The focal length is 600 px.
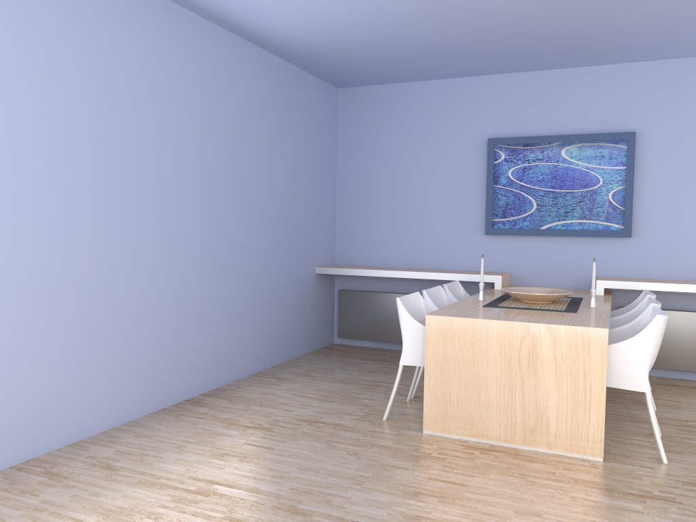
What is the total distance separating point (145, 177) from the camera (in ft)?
12.5

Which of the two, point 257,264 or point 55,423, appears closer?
point 55,423

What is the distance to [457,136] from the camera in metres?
5.83

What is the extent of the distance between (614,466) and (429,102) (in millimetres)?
3868

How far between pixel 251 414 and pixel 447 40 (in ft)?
10.3

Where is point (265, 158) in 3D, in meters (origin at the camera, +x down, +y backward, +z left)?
(-0.87, -5.08, 0.70)

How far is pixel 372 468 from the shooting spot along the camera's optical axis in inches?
121

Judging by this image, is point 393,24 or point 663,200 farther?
point 663,200

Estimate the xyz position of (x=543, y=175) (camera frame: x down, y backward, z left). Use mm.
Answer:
(-772, -5454, -1768)

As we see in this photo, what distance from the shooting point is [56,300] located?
323 centimetres

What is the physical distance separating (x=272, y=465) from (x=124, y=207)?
5.82 ft

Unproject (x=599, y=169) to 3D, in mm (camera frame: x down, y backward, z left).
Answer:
(-798, -5262, -2198)

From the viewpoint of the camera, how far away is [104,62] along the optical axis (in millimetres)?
3470

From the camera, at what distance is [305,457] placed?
3.21 meters

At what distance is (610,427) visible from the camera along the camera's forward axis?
149 inches

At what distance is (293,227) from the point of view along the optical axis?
18.2 ft

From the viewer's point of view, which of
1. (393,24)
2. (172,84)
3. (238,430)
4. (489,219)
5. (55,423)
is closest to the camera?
(55,423)

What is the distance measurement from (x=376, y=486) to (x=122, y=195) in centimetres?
223

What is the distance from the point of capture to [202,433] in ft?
11.7

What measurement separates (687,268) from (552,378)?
254cm

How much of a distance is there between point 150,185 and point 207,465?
1.80 m

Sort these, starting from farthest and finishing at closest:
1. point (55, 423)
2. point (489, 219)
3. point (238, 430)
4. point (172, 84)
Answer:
point (489, 219) → point (172, 84) → point (238, 430) → point (55, 423)
